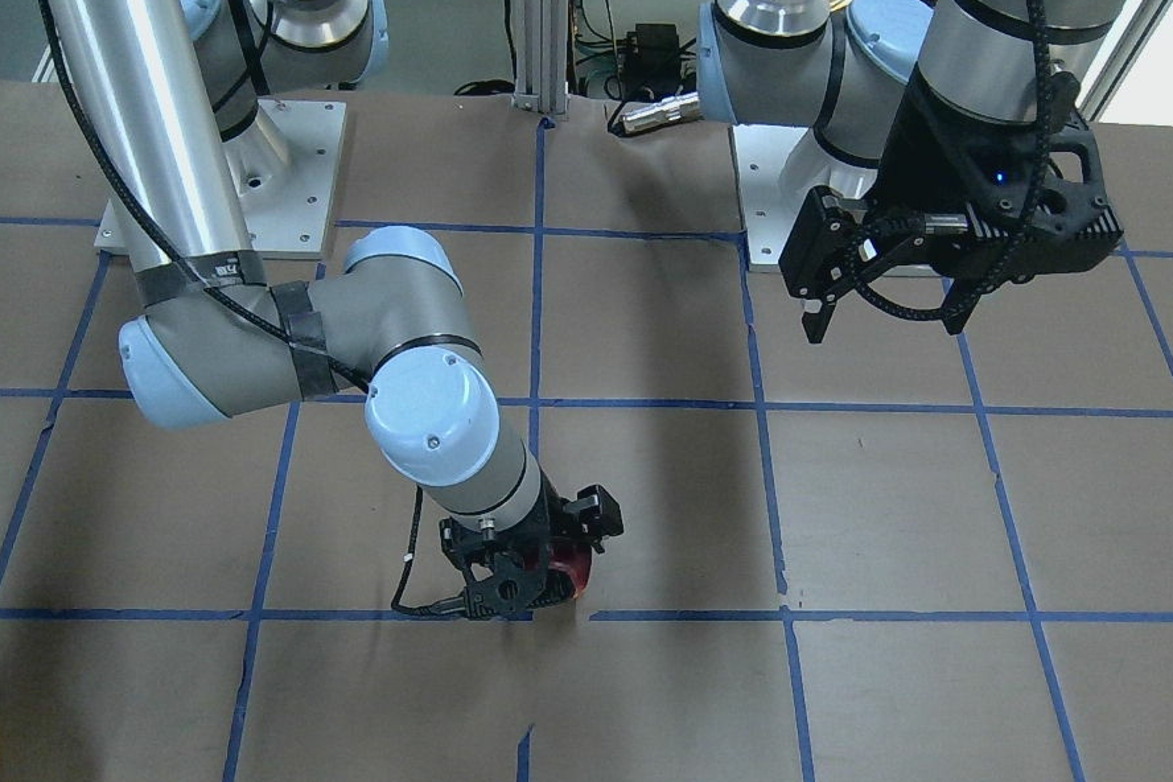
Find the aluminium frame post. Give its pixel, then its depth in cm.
(539, 23), 109.0 cm
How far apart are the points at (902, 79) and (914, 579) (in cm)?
50.1
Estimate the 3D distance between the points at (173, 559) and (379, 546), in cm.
19.1
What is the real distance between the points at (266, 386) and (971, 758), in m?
0.656
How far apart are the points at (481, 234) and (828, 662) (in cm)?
62.5
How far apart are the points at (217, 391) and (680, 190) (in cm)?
70.7
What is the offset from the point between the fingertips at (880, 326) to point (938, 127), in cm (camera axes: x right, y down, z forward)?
-1.7, -7.0, -14.7
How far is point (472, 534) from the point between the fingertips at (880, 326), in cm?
31.7
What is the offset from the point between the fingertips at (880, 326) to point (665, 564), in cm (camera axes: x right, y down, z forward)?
-11.6, 17.9, 30.6
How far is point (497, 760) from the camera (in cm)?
78.5
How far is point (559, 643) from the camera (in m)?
0.837
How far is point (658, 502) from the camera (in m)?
0.916
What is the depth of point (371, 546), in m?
0.880
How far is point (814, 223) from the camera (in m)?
0.498
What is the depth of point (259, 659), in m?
0.820
